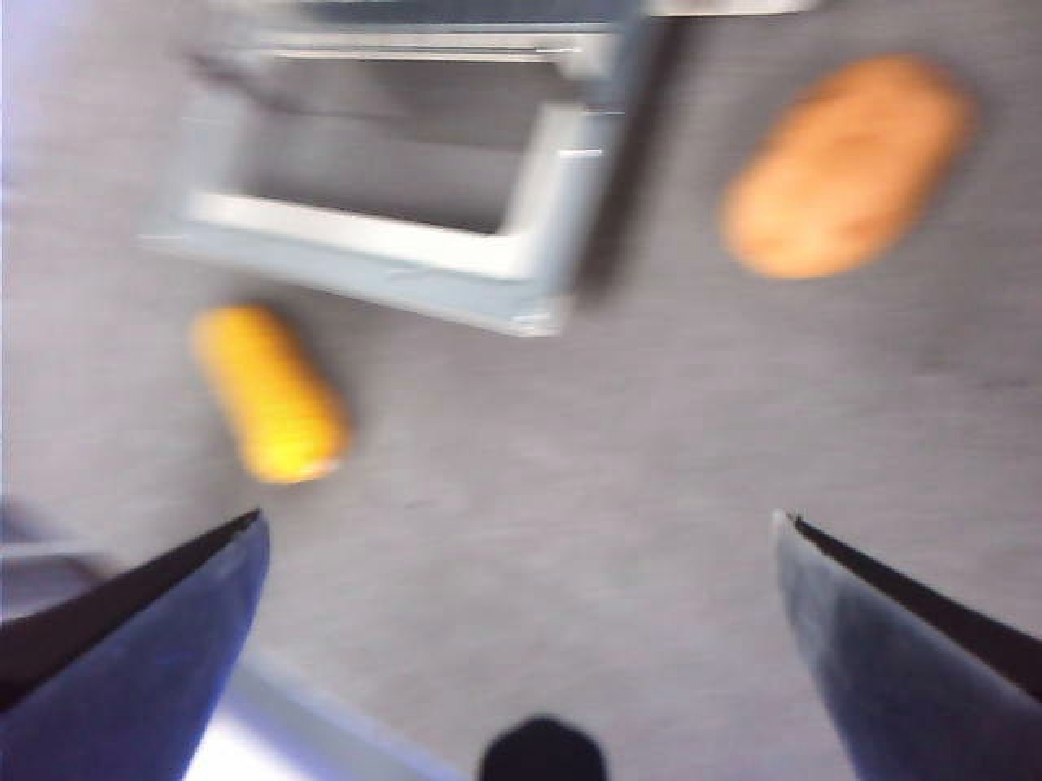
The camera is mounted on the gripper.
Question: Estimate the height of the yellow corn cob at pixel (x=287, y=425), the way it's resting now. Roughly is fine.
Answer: about 4cm

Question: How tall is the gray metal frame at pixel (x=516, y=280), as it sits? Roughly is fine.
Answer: about 4cm

